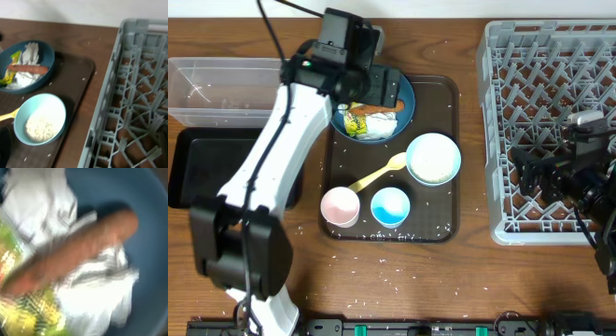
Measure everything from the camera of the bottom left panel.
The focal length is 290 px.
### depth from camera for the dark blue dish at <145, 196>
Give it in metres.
0.237 m

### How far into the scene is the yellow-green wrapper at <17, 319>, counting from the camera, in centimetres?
24.1 cm

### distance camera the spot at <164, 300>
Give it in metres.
0.233 m

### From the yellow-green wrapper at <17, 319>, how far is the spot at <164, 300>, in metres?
0.118 m

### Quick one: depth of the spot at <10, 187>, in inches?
8.8 in

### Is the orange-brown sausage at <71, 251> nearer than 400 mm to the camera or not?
yes

